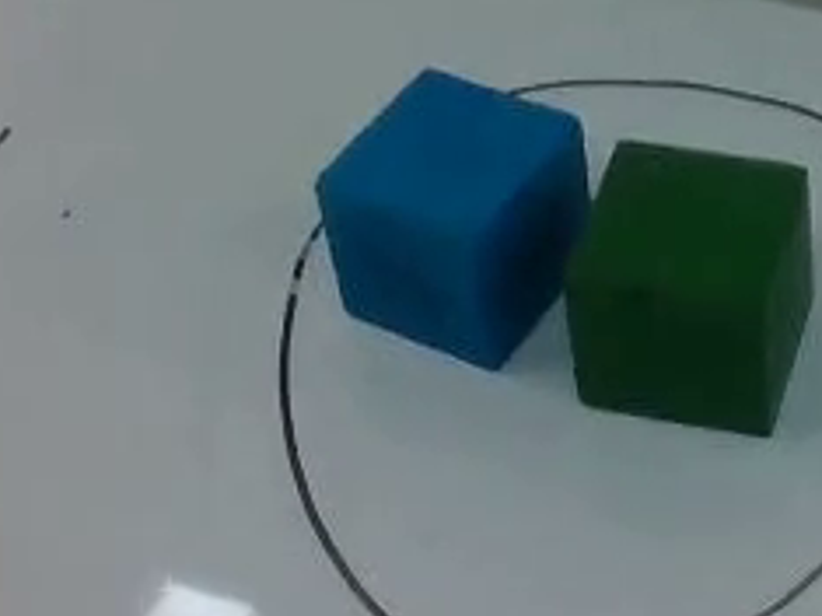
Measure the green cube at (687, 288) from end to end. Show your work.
Real size ~ 6.6 cm
Edge pixels: (666, 416), (711, 154)
Size in the image = sqrt((711 - 666)**2 + (416 - 154)**2) = 266 px
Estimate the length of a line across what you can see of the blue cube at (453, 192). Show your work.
Real size ~ 6.7 cm
Edge pixels: (404, 332), (491, 88)
Size in the image = sqrt((491 - 404)**2 + (332 - 88)**2) = 259 px
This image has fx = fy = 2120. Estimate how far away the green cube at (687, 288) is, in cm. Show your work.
Distance = focal length * real size / size in the image = 2120 * 6.6 / 266 = 52.6 cm
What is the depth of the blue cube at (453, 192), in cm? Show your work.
Distance = focal length * real size / size in the image = 2120 * 6.7 / 259 = 54.8 cm
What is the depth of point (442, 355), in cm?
55.0
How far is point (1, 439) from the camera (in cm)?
54.0
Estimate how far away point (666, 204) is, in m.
0.510
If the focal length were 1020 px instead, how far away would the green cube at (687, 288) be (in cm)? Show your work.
Distance = focal length * real size / size in the image = 1020 * 6.6 / 266 = 25.3 cm
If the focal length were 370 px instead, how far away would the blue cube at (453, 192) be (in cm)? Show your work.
Distance = focal length * real size / size in the image = 370 * 6.7 / 259 = 9.6 cm
